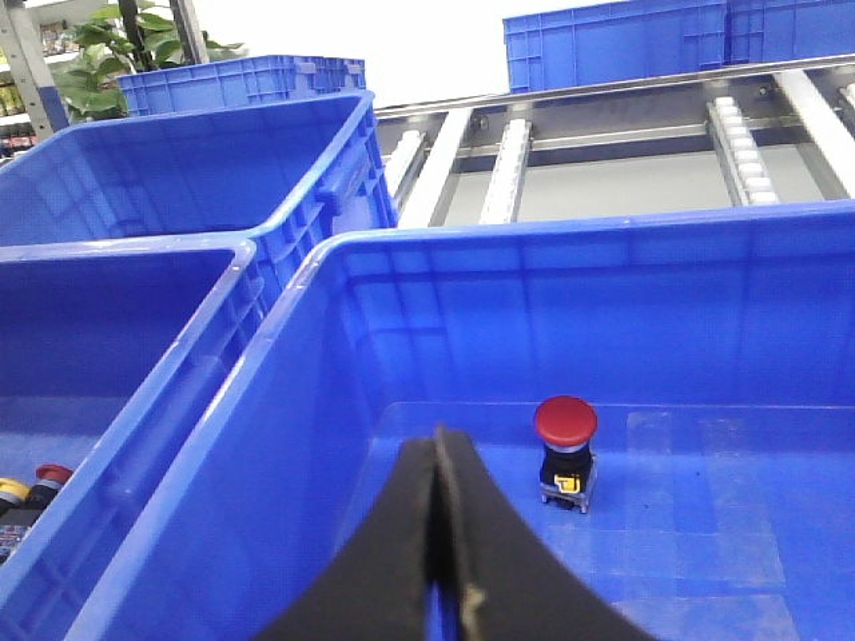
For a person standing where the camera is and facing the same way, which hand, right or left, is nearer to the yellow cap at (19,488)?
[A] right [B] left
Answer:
B
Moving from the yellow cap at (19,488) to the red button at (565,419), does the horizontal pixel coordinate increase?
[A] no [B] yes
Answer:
B
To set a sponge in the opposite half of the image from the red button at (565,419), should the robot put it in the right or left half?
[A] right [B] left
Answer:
B
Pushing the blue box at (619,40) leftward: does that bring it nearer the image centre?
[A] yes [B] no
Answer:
A
